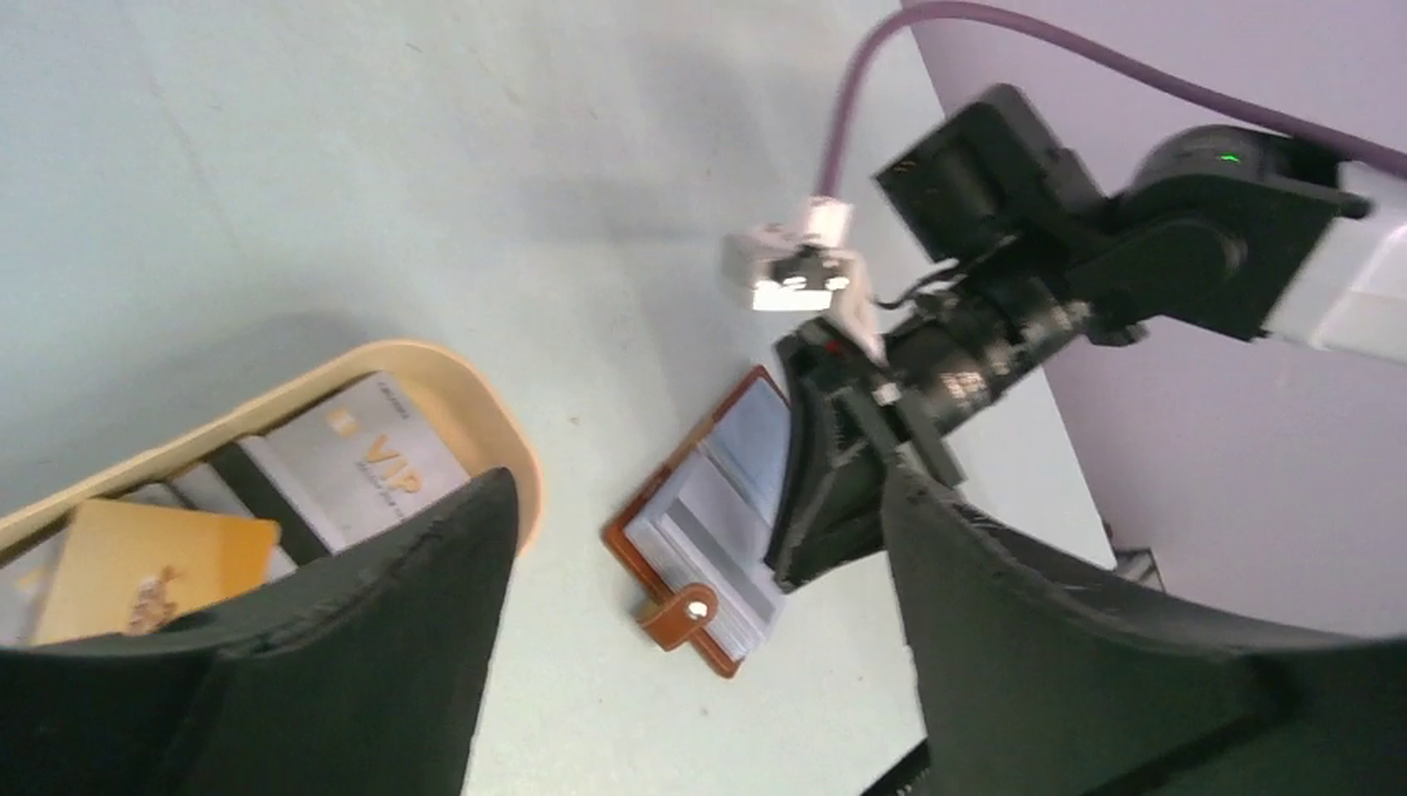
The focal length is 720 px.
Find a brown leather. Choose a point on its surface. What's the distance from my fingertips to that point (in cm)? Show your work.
Where the fingertips would meet: at (699, 486), depth ≈ 14.9 cm
Brown leather: at (681, 614), depth ≈ 34.3 cm
Forward = object depth - fingertip depth = 34.3 - 14.9 = 19.4 cm
Right of the fingertips ≈ -1.1 cm
Down from the fingertips ≈ 8.5 cm
Distance = sqrt(forward^2 + right^2 + down^2) = sqrt(19.4^2 + (-1.1)^2 + 8.5^2) = 21.2 cm
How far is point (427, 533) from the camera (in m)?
0.106
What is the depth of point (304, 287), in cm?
30.2
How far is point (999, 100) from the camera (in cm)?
29.9
